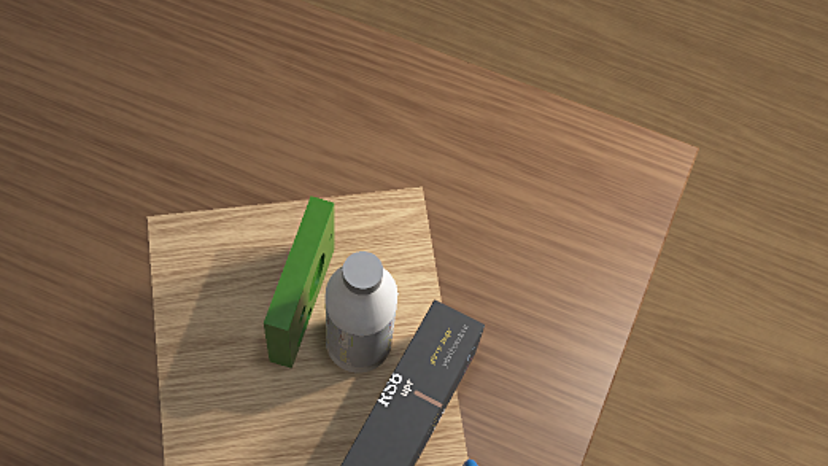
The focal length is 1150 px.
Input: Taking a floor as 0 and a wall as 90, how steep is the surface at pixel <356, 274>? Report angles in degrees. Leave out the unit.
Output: 1
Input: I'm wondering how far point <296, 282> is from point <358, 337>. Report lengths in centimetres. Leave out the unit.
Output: 6.7
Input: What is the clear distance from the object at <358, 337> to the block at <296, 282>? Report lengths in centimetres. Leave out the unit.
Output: 1.9
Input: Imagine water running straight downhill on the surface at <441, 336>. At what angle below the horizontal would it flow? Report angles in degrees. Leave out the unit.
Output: 0
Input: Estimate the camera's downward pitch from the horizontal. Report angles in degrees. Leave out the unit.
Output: 64
